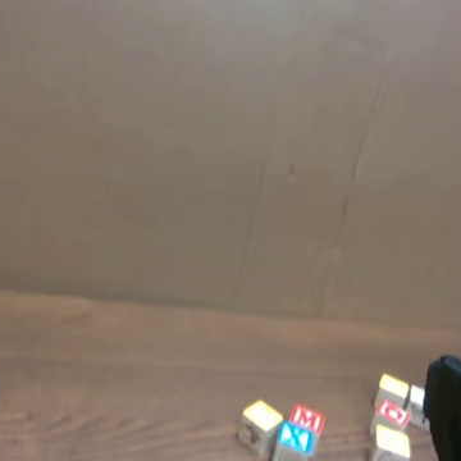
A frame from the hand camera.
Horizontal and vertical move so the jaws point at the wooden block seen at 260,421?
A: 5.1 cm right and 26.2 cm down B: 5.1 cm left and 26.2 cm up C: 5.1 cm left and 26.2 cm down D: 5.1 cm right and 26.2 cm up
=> A
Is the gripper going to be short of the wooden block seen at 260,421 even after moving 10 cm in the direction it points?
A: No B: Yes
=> B
